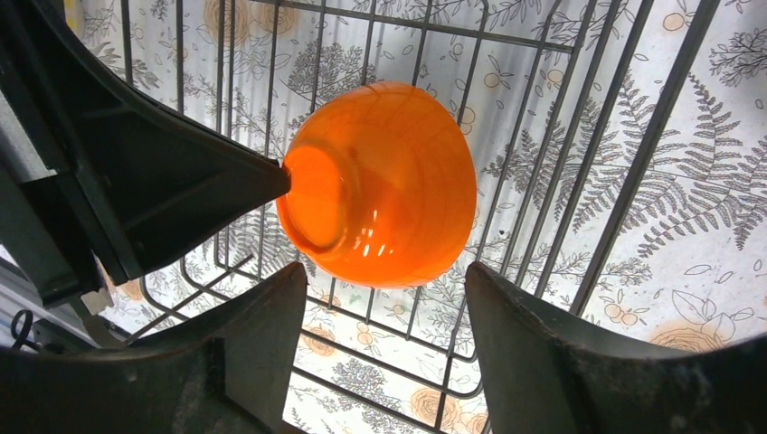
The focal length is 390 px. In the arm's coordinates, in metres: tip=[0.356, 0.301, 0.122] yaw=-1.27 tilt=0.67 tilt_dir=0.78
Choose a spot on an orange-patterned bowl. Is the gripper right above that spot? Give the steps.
Orange-patterned bowl: at (376, 207)
Spot straight below the gripper: (411, 241)
Gap right in the image ~ -0.015 m
Gap up in the image ~ 0.016 m
Image right, in the arm's axes = (cos(yaw), sin(yaw)) = (cos(-1.27), sin(-1.27)) = (0.296, -0.955)
Image up, in the arm's axes = (-sin(yaw), cos(yaw)) = (0.955, 0.296)
Move = gap right * image right + gap up * image up = -0.015 * (0.296, -0.955) + 0.016 * (0.955, 0.296) = (0.011, 0.019) m
Goal = tip + move = (0.356, 0.301) + (0.011, 0.019) = (0.367, 0.320) m
Distance to move = sqrt(0.011**2 + 0.019**2) = 0.022 m
Lined up (within 0.02 m)? 0.022 >= 0.02, so no
